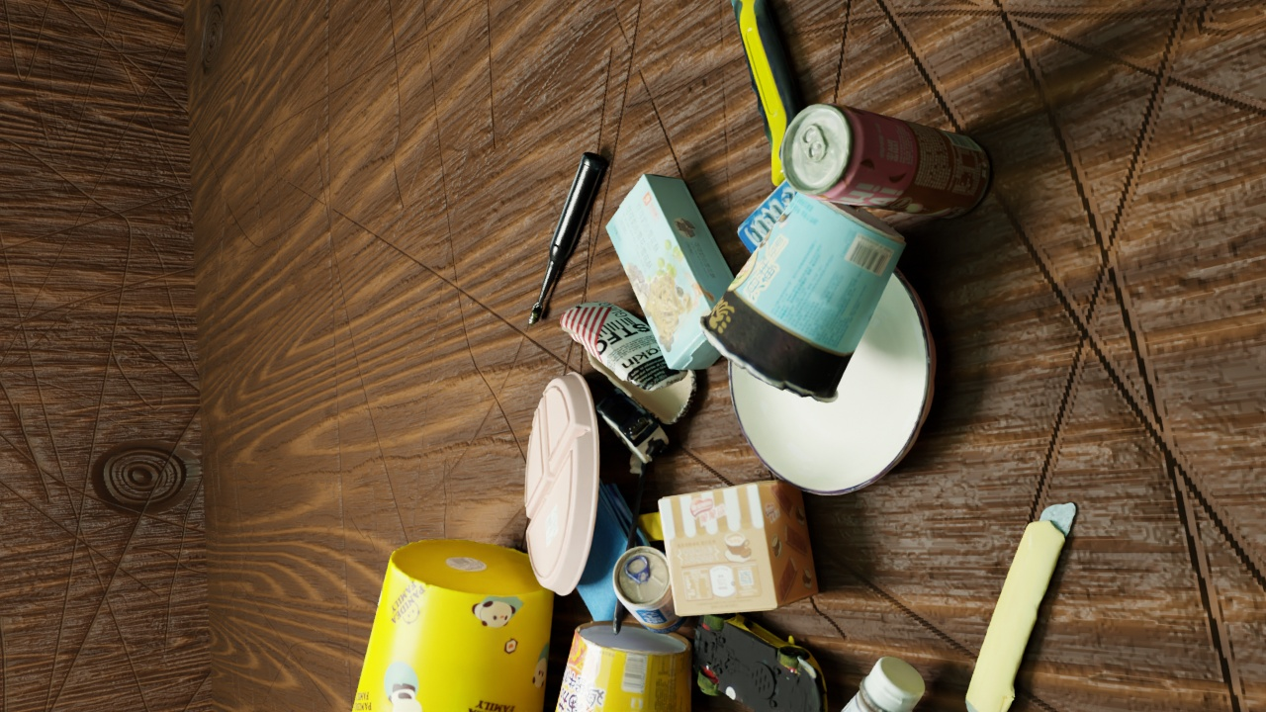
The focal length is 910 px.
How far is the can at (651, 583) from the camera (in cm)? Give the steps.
Opposite edges: (637, 546), (658, 633)
True span ≈ 7.8 cm
Span in the image = √((658 - 637)² + (633 - 546)²) = 89 px
Depth = focal length × true span / span in the image = 910 × 7.8 / 89 = 79.8 cm
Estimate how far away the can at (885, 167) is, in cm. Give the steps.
Opposite edges: (781, 140), (987, 186)
True span ≈ 13.6 cm
Span in the image = √((987 - 781)² + (186 - 140)²) = 211 px
Depth = focal length × true span / span in the image = 910 × 13.6 / 211 = 58.7 cm
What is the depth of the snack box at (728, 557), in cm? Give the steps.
Opposite edges: (666, 561), (809, 537)
True span ≈ 11.6 cm
Span in the image = √((809 - 666)² + (561 - 537)²) = 145 px
Depth = focal length × true span / span in the image = 910 × 11.6 / 145 = 72.8 cm
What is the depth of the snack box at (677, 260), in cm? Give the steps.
Opposite edges: (636, 182), (717, 357)
True span ≈ 17.5 cm
Span in the image = √((717 - 636)² + (357 - 182)²) = 193 px
Depth = focal length × true span / span in the image = 910 × 17.5 / 193 = 82.5 cm
